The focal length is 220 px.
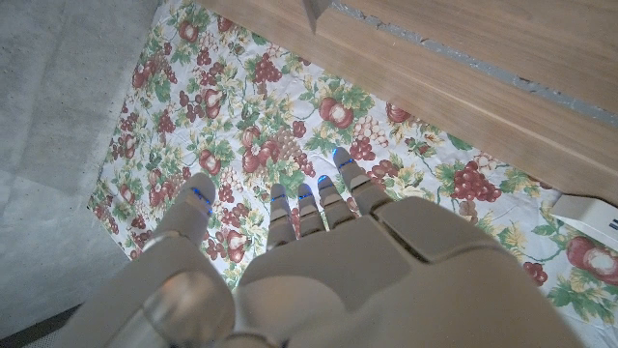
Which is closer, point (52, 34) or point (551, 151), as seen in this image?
point (551, 151)

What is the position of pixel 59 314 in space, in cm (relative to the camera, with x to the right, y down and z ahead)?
(-126.6, 64.5, 112.2)

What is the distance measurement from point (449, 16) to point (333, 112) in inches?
13.92

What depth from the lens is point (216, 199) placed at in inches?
26.71

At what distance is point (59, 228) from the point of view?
923 millimetres

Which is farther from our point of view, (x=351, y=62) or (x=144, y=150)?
(x=144, y=150)

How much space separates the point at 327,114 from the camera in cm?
56.4

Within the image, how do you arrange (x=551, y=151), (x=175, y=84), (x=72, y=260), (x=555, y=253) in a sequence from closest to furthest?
(x=551, y=151), (x=555, y=253), (x=175, y=84), (x=72, y=260)

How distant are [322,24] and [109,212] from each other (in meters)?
1.027

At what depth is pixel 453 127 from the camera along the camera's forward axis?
432mm

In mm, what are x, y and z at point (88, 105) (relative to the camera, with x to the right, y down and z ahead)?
(-793, -246, 795)

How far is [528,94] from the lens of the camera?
9.55 inches

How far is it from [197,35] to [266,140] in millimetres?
427

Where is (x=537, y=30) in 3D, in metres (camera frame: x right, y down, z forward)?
(0.190, -0.111, 0.177)

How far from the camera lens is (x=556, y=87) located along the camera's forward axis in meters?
0.215

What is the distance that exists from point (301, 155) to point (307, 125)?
75mm

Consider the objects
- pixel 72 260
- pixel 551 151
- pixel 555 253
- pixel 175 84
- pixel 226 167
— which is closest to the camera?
pixel 551 151

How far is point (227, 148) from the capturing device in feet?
2.195

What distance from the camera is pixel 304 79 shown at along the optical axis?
587 millimetres

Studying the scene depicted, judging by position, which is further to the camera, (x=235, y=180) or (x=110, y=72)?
(x=110, y=72)

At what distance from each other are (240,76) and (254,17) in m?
0.169

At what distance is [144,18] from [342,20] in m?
0.873

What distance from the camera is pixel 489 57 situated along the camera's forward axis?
9.00 inches
